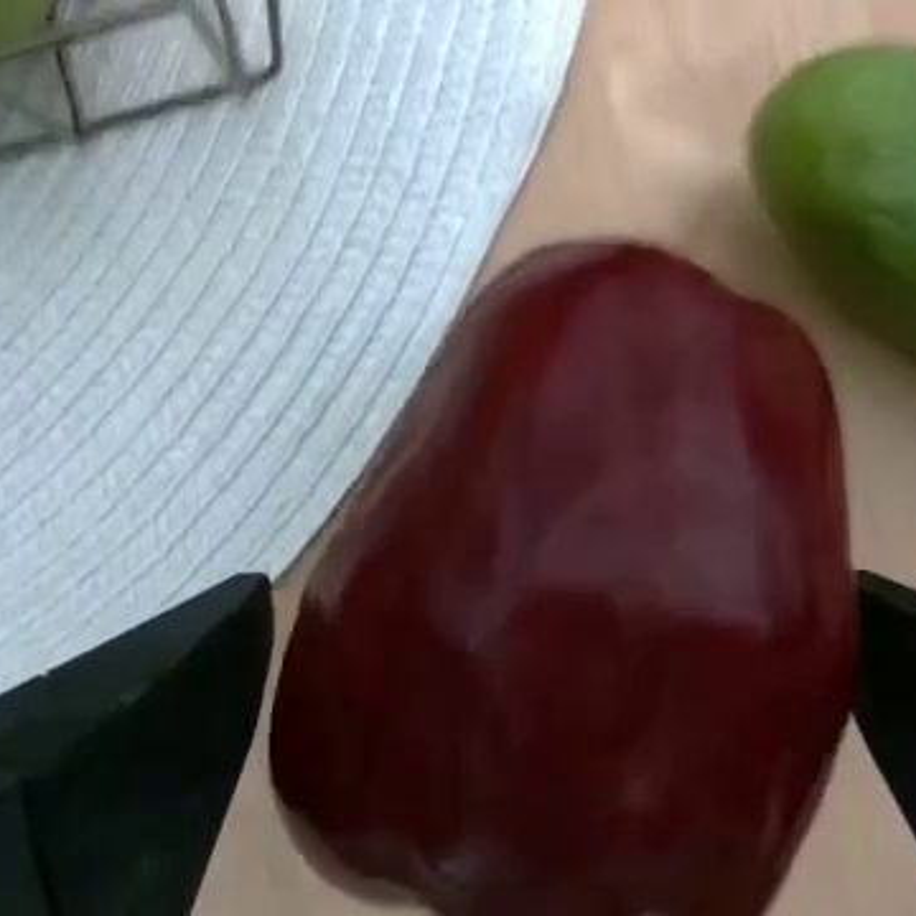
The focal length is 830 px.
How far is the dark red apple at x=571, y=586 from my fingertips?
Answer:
2.8 centimeters.
